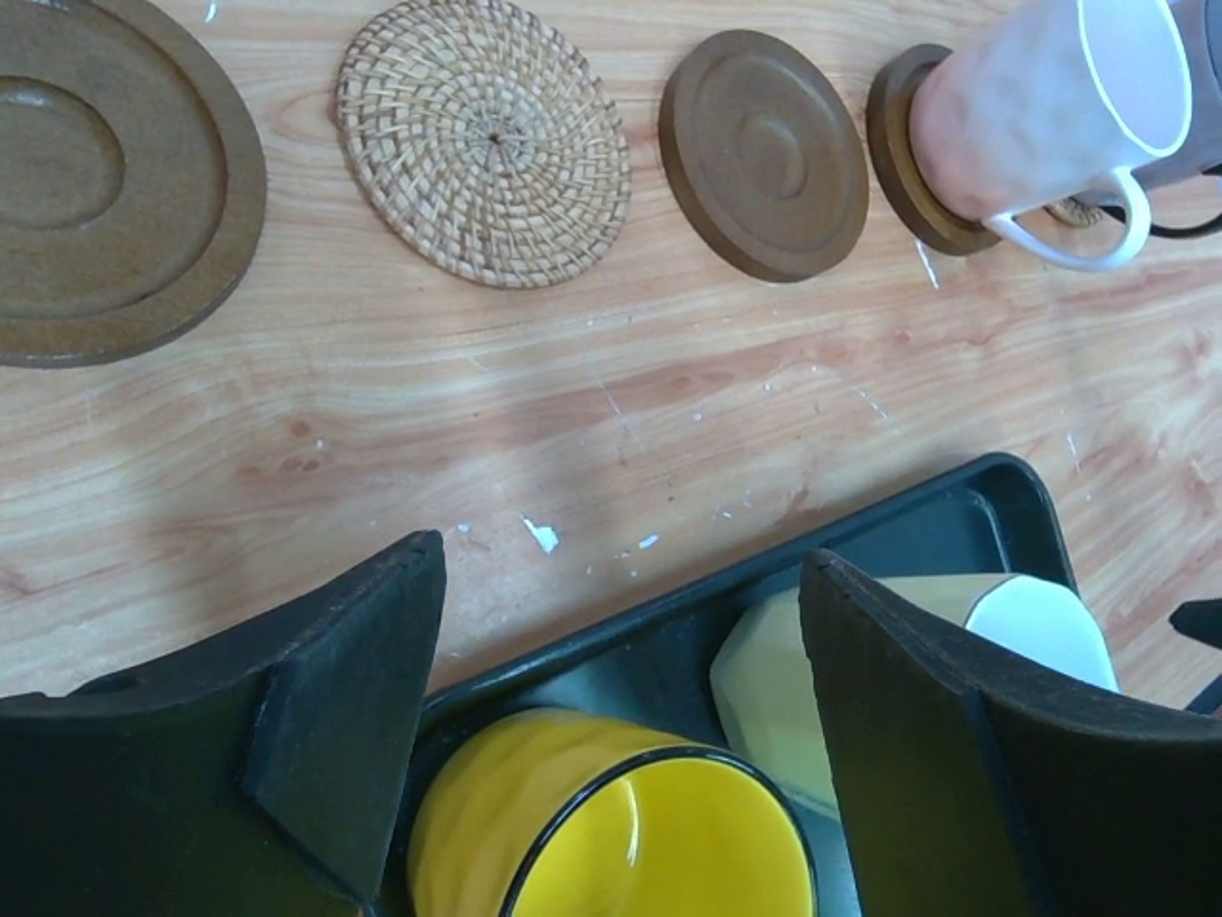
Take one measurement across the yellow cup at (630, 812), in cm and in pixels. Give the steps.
True size: about 10.2 cm
Opposite edges: (419, 812), (789, 812)
Size in pixels = 789 - 419 = 370 px
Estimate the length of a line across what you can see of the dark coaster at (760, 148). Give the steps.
True size: about 10.7 cm
Opposite edges: (705, 40), (820, 270)
Size in pixels = sqrt((820 - 705)^2 + (270 - 40)^2) = 257 px
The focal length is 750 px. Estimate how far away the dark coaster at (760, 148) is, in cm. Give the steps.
Depth = focal length * true size / size in pixels = 750 * 10.7 / 257 = 31.2 cm
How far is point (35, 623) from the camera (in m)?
0.18
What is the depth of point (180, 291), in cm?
20.1
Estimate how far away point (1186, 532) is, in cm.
47.6
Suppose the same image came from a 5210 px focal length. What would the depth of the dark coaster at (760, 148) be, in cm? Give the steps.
Depth = focal length * true size / size in pixels = 5210 * 10.7 / 257 = 216.9 cm
